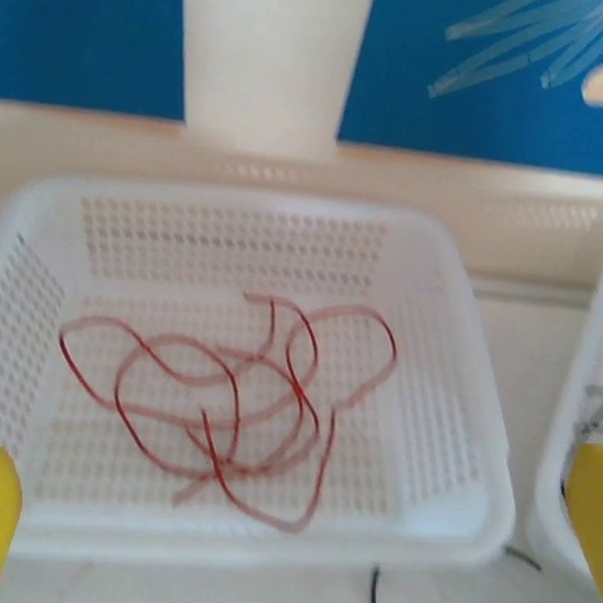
Is the white basket at (159, 256) right of the gripper or left of it? Left.
Estimate the distance from the camera to the white basket at (159, 256). Use cm. 47.0cm.
